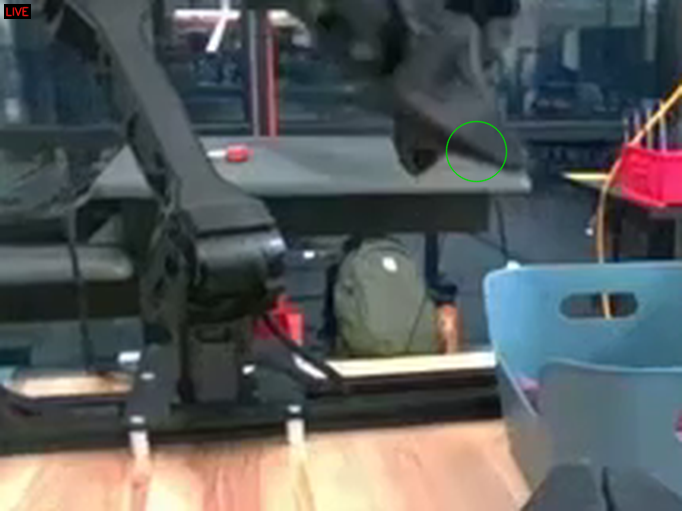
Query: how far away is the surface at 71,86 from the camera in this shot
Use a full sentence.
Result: The distance between the lens and the surface at 71,86 is 11.4 feet.
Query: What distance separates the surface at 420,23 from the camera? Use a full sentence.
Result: The picture puts the surface at 420,23 at a depth of 1.8 feet.
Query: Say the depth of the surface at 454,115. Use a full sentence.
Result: The surface at 454,115 has a depth from the camera of 1.8 feet.
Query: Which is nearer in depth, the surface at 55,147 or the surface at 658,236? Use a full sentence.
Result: Of the surface at 658,236 and the surface at 55,147, the one nearer the lens is the surface at 658,236.
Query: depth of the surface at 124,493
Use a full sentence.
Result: Judging by eye, the surface at 124,493 is 2.2 feet from the camera.
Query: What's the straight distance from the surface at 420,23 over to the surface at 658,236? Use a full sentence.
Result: The actual distance between the surface at 420,23 and the surface at 658,236 is close to 6.3 feet.
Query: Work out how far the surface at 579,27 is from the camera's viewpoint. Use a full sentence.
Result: From the viewpoint of this photo, the surface at 579,27 is 11.4 feet away.
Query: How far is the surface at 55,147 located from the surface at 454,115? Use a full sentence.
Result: distance from the surface at 55,147 to the surface at 454,115 is roughly 10.2 feet
